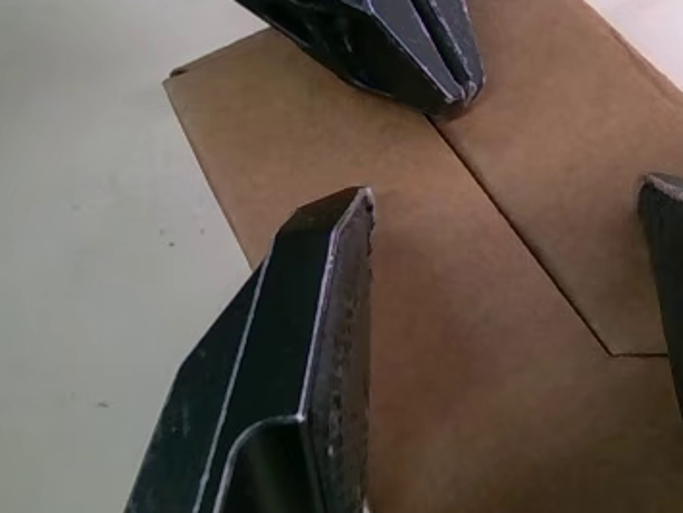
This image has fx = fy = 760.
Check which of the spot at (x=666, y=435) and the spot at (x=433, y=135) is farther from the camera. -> spot at (x=433, y=135)
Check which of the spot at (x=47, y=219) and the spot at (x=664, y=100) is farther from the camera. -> spot at (x=47, y=219)
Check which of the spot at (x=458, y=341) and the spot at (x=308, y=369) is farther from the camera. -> spot at (x=458, y=341)
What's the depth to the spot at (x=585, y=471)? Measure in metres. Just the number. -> 0.083
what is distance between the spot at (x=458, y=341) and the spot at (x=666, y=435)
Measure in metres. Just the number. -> 0.027
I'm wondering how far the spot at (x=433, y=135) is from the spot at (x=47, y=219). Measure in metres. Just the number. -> 0.116
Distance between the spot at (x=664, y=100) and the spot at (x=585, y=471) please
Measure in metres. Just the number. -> 0.054
